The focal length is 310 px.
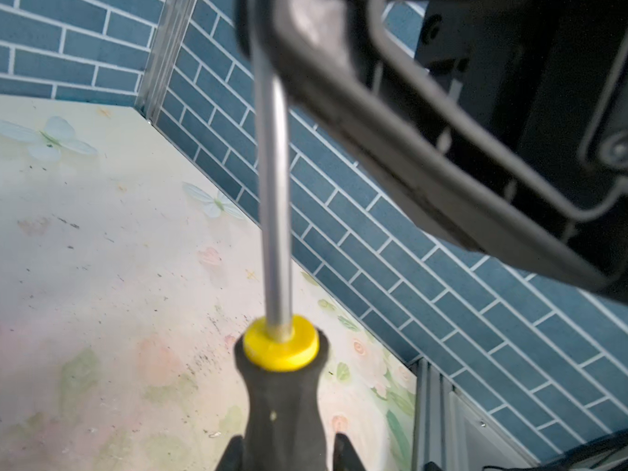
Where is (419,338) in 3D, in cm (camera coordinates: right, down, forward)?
(19.1, 18.0, 58.0)

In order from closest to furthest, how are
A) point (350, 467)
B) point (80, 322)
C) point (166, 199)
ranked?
1. point (350, 467)
2. point (80, 322)
3. point (166, 199)

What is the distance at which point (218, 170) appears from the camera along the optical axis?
622 mm

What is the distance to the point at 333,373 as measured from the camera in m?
0.41

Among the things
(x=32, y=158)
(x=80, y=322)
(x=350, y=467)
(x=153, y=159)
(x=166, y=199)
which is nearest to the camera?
(x=350, y=467)

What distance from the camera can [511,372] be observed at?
543 millimetres

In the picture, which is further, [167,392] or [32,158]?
[32,158]

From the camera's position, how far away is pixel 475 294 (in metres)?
0.53

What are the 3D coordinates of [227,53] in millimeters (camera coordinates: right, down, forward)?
(-155, -293, 560)

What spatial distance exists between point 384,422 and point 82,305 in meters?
0.38

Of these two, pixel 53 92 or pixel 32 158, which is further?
pixel 53 92

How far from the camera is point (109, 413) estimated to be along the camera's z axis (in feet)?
0.73

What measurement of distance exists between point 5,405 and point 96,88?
51.2 cm

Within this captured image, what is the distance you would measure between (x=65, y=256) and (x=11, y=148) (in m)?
0.16

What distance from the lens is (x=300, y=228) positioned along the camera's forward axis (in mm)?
593

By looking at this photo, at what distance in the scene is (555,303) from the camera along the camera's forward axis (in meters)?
0.49

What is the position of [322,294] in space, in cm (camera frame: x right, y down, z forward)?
(1.2, 10.0, 54.0)

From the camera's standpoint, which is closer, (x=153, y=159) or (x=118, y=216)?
(x=118, y=216)

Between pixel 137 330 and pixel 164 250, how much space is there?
0.12 metres

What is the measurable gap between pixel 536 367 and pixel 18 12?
89.0 centimetres

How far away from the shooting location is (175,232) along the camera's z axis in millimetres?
413

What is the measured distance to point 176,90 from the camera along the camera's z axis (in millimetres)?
603

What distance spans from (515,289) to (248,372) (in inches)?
21.87
